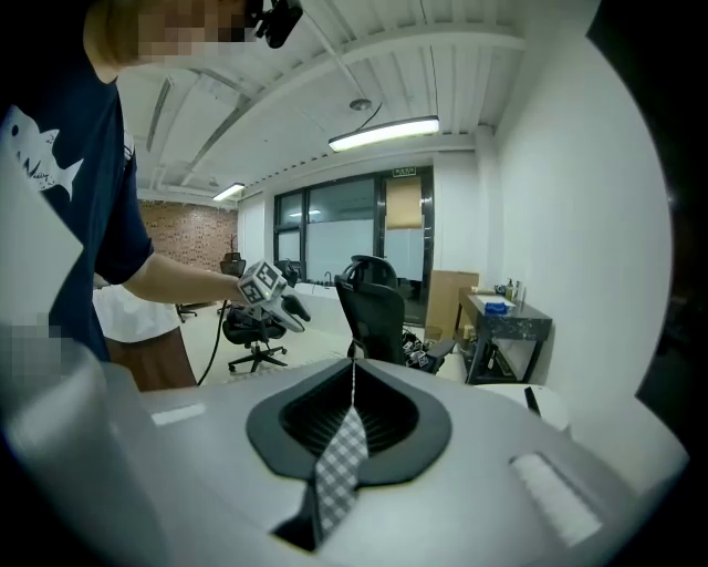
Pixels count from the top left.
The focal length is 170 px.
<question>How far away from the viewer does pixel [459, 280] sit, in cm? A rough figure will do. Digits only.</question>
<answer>198</answer>
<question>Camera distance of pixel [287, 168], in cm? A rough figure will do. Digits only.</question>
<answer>290</answer>
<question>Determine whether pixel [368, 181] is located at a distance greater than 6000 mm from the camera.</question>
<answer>Nope</answer>
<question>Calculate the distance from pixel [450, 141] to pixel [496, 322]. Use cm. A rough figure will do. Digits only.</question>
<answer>240</answer>
